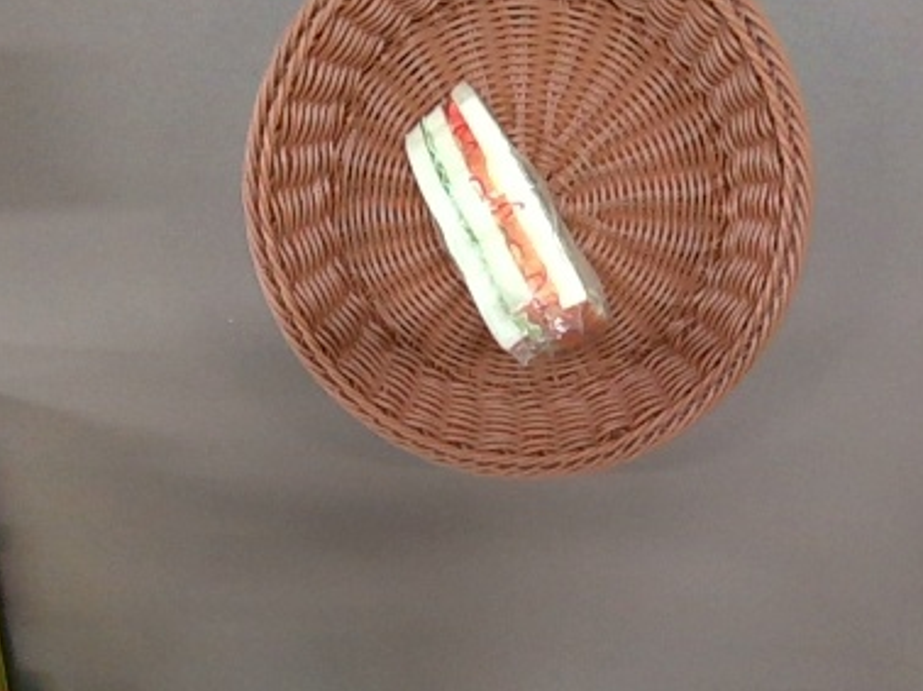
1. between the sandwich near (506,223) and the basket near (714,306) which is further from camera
It would be the basket.
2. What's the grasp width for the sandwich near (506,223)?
Probably around 2.2 in.
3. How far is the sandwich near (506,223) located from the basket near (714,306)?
roughly 5.5 in
